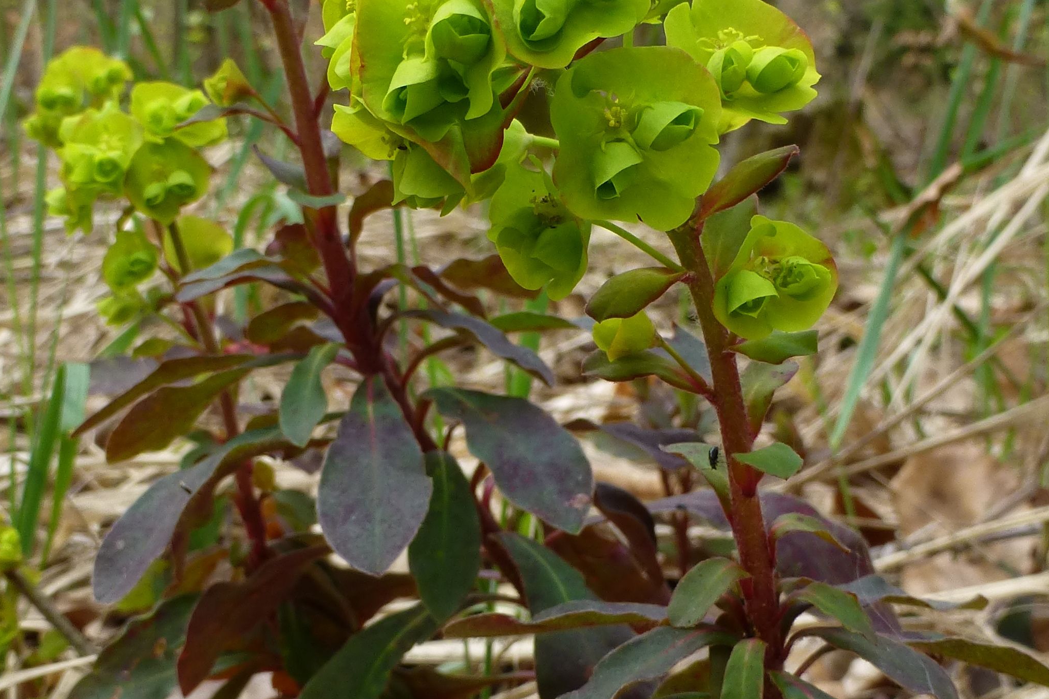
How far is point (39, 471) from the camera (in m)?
0.576
